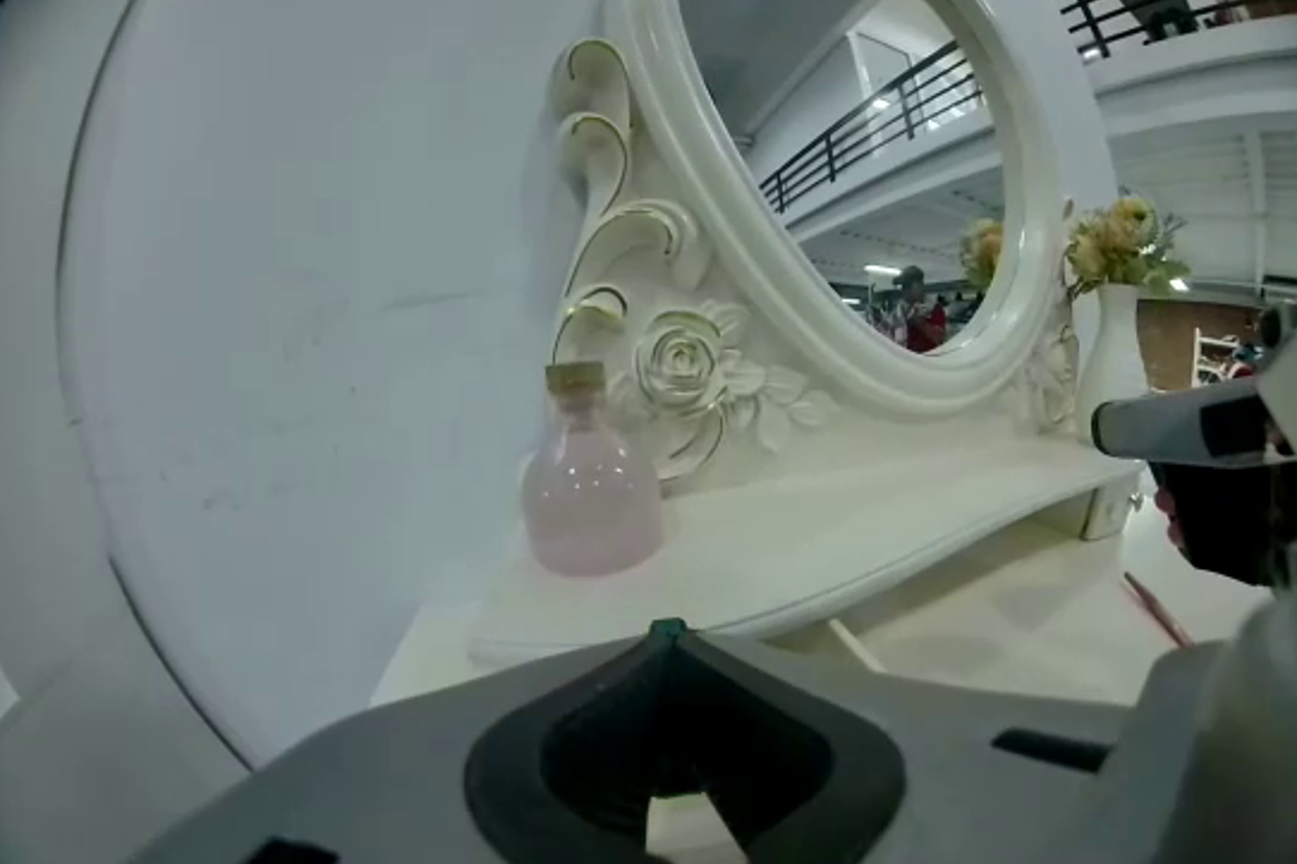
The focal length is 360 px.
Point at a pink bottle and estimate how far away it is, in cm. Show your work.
Location: (592, 503)
Opposite edges: (578, 362), (597, 572)
Size in pixels = √((597 − 578)² + (572 − 362)²) = 211 px
Real size ≈ 10.6 cm
Depth = focal length × real size ÷ size in pixels = 360 × 10.6 ÷ 211 = 18.1 cm
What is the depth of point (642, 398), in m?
0.227
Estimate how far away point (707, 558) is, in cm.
18.6
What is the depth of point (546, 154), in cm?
21.1
